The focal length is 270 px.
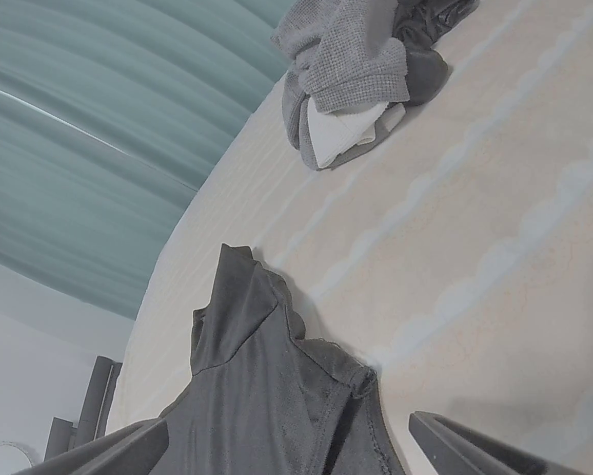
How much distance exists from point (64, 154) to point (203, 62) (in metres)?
0.99

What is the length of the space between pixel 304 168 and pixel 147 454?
13.02 inches

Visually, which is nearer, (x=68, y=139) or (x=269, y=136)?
(x=269, y=136)

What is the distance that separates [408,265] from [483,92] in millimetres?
146

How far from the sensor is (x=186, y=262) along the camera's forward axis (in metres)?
0.69

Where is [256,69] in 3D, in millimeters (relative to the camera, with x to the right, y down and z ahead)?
(-186, -844, 1239)

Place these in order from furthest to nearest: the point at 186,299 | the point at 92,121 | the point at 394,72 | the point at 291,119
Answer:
the point at 92,121 → the point at 186,299 → the point at 291,119 → the point at 394,72

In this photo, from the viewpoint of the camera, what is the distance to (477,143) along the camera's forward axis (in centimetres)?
15.4

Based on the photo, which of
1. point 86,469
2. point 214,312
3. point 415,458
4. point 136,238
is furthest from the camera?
point 136,238

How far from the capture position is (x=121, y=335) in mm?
2074

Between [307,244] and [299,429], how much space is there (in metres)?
0.16

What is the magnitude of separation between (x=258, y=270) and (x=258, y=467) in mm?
173

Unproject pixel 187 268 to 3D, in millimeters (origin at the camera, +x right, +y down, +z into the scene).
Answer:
(-275, 72, 637)

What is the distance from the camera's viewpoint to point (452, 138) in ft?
0.57

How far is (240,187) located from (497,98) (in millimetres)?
497

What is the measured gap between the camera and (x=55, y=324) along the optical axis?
1674mm

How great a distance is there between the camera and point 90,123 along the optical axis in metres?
1.21

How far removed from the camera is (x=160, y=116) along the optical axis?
1286 millimetres

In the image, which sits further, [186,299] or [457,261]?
[186,299]

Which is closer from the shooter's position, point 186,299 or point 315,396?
point 315,396

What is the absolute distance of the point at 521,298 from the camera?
9.5cm

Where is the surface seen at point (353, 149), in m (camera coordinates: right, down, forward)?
(0.055, -0.085, 0.255)

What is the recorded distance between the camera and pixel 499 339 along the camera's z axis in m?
0.09
